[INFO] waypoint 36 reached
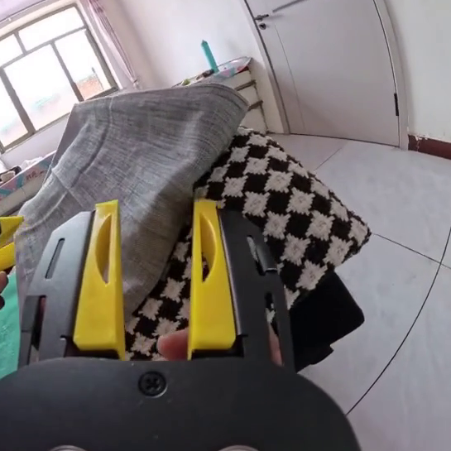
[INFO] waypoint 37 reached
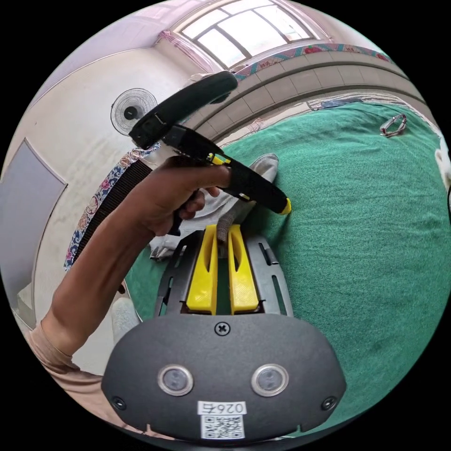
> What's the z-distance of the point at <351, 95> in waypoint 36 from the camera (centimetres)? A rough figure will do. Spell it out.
One hundred fifty-nine centimetres
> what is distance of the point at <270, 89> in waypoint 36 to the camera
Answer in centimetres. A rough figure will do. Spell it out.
Two hundred thirteen centimetres
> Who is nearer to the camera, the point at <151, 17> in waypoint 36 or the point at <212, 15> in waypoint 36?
The point at <212, 15> in waypoint 36
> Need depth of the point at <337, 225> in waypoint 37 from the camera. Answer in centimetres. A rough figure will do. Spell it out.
Sixteen centimetres
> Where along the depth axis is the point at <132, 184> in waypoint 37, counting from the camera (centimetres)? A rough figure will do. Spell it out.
One hundred twenty-two centimetres
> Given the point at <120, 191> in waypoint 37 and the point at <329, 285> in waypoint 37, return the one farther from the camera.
The point at <120, 191> in waypoint 37
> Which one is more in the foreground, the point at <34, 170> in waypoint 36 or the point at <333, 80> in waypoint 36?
The point at <34, 170> in waypoint 36
